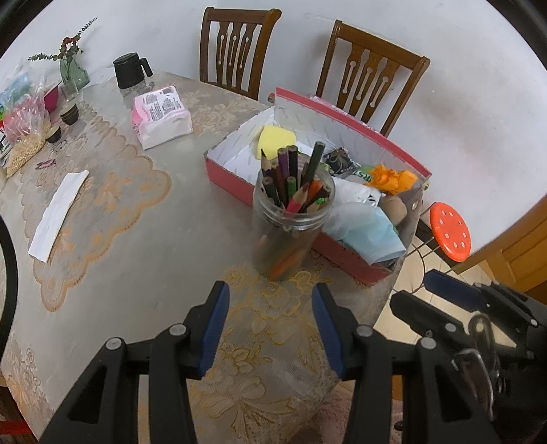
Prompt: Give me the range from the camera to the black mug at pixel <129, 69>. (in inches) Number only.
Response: 17.7

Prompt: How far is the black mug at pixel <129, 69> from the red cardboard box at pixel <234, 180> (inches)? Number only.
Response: 23.2

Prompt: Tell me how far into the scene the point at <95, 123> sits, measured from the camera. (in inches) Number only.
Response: 15.5

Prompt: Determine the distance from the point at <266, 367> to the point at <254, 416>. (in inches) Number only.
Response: 2.4

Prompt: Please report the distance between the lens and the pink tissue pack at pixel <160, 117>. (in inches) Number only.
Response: 12.8

